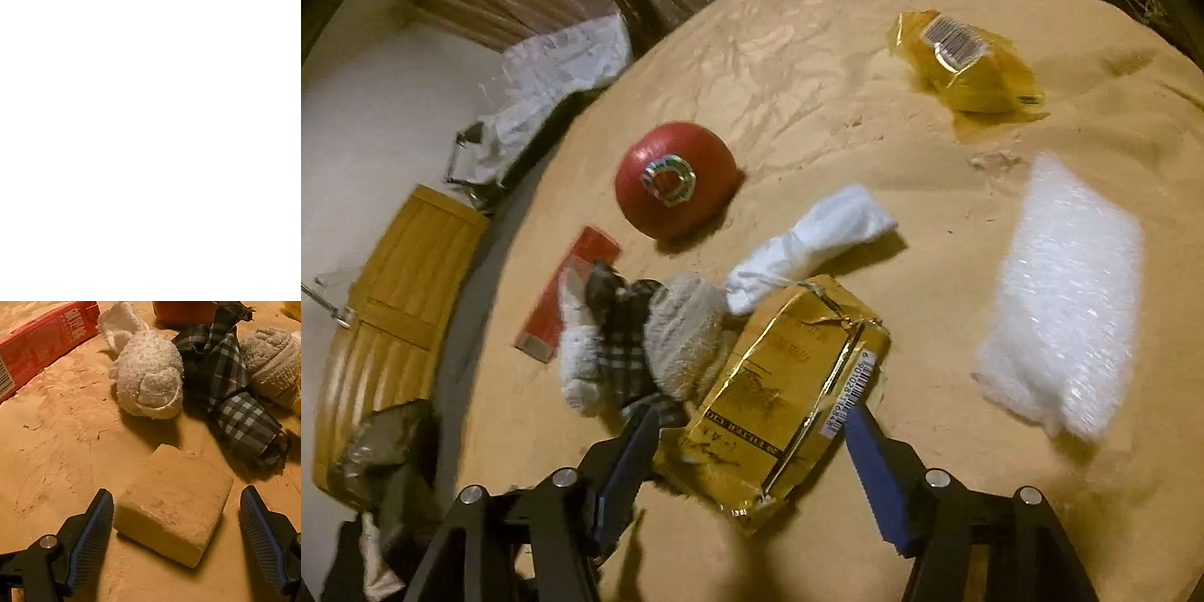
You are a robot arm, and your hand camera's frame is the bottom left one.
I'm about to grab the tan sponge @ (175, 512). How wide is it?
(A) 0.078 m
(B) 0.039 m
B

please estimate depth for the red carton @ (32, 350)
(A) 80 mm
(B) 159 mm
B

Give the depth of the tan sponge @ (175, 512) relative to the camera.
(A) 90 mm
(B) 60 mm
A

